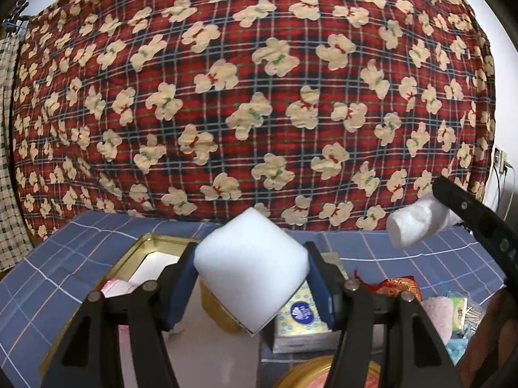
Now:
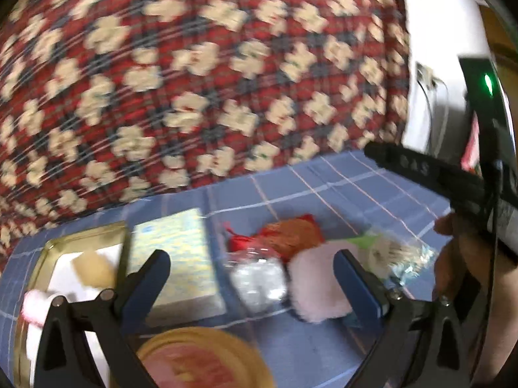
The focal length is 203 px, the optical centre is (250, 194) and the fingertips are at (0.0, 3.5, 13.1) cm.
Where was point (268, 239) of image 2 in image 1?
[388, 290]
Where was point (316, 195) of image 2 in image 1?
[411, 261]
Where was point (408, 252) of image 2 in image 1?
[474, 315]
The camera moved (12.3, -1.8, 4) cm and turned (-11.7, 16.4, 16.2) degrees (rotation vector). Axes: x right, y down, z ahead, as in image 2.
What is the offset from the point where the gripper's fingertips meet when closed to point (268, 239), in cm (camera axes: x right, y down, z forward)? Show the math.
Same point in image 1: (388, 290)
Lens distortion: too large to triangulate
Depth ≈ 22.8 cm
Right of the camera ≈ 2.1 cm
Down from the camera ≈ 5.2 cm
From the fingertips = (right, down, depth) - fingertips = (2.1, 5.2, 22.8) - (0.0, 3.5, 13.1) = (2.1, 1.7, 9.7) cm
Between the fingers? no
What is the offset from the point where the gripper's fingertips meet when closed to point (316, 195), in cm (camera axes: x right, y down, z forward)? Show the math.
Same point in image 1: (411, 261)
Lens distortion: too large to triangulate
Depth ≈ 34.6 cm
Right of the camera ≈ 11.6 cm
Down from the camera ≈ 0.1 cm
From the fingertips = (right, down, depth) - fingertips = (11.6, 0.1, 34.6) - (0.0, 3.5, 13.1) = (11.6, -3.4, 21.5) cm
Between the fingers? no
